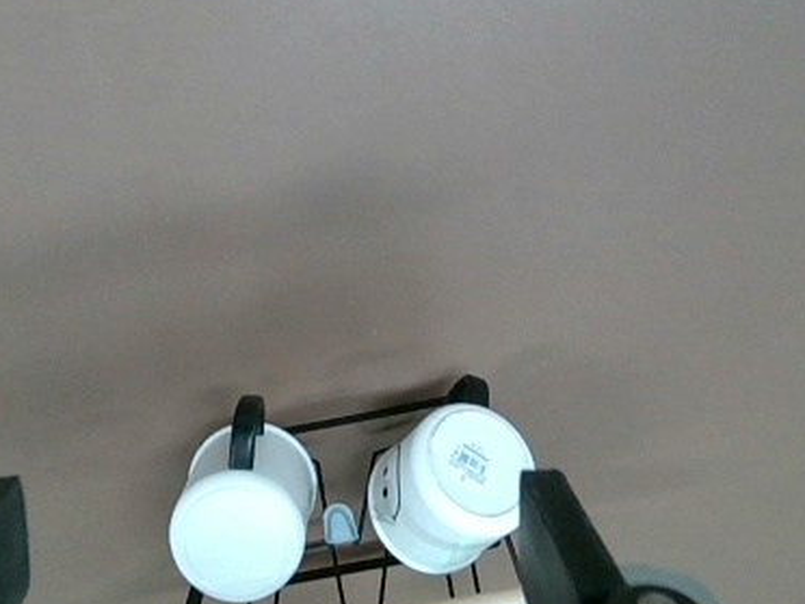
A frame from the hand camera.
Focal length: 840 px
range to the cup at (x=442, y=492) = 51.7 cm.
the cup at (x=442, y=492) grip opening = 8.0 cm.
